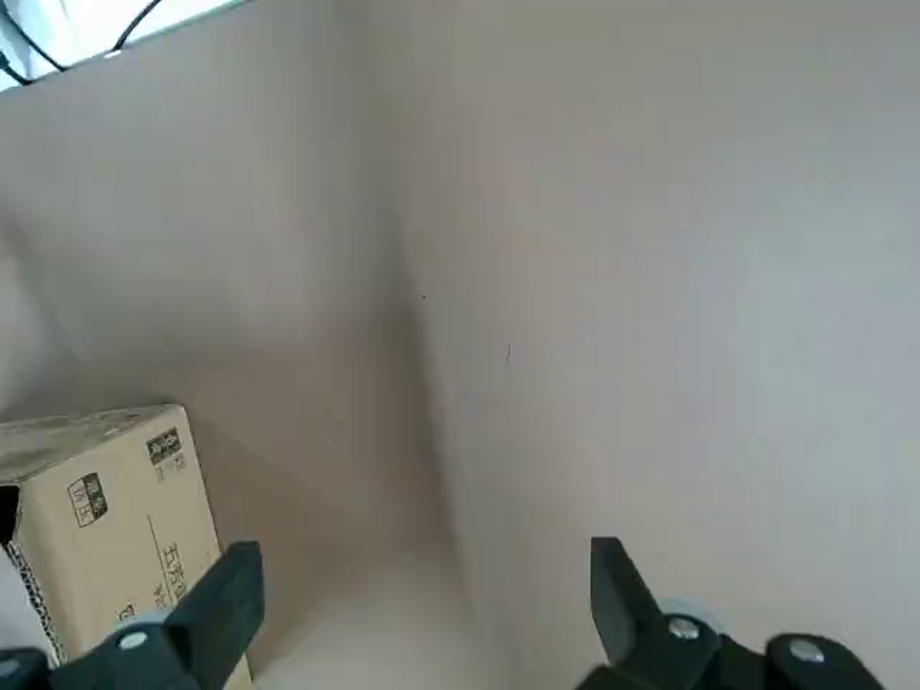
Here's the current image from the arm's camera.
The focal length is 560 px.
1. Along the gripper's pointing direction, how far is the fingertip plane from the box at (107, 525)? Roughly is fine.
28 cm from the fingertips.
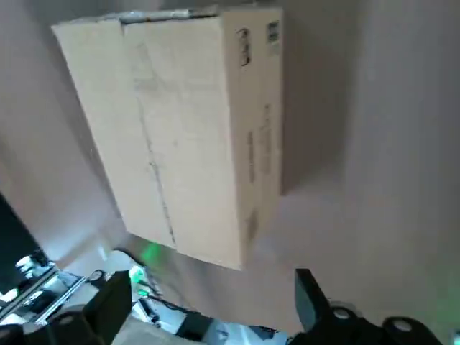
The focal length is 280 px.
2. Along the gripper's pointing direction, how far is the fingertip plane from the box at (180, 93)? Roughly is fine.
17 cm from the fingertips.
